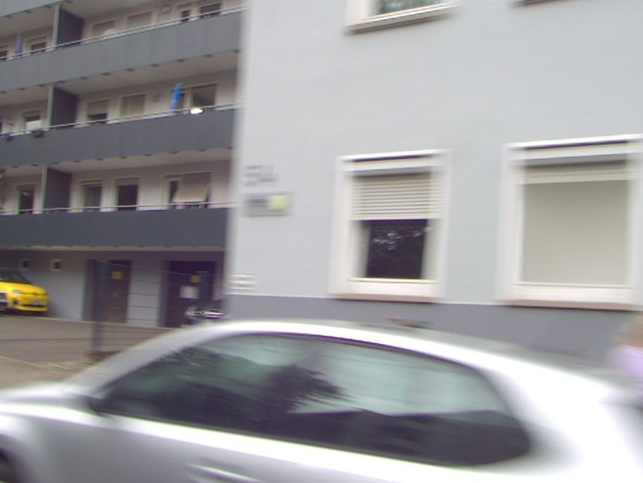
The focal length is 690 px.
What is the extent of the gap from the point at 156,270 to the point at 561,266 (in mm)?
14467

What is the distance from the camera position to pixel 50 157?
23494 millimetres

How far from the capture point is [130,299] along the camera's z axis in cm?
2325

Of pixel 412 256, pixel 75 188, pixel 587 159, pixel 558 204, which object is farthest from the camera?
pixel 75 188

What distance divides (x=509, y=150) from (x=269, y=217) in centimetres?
278

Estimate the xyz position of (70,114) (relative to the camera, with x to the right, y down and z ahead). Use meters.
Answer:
(-8.99, -4.37, 24.65)

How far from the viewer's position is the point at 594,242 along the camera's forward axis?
11.2 m

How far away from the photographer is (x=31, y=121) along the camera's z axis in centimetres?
2706

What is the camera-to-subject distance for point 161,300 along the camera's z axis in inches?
879

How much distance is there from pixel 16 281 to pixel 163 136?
28.4 ft

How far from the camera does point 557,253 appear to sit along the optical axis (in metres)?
11.4

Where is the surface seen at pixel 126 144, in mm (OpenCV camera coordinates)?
(-6178, -2944, 21911)

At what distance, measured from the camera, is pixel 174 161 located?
22190 mm

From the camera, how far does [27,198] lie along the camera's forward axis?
98.2ft

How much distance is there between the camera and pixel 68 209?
74.5ft

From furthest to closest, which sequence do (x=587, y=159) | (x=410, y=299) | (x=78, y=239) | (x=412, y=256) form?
(x=78, y=239), (x=412, y=256), (x=410, y=299), (x=587, y=159)

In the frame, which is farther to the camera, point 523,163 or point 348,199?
point 348,199

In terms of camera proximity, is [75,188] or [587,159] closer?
[587,159]

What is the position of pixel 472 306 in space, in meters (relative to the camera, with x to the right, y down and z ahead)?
(1.48, 0.62, 6.90)

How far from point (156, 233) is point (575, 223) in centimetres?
1313

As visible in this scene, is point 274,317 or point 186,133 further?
point 186,133

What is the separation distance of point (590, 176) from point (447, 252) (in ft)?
4.81

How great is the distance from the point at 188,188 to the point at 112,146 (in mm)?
2752
